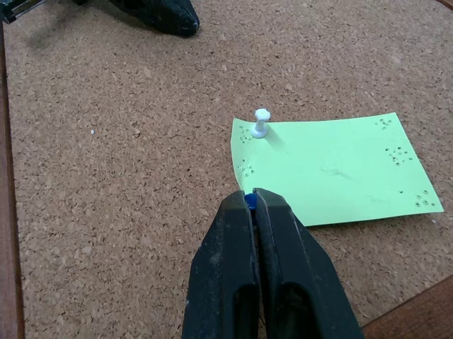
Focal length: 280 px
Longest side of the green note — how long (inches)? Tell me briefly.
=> Approximately 3.1 inches.
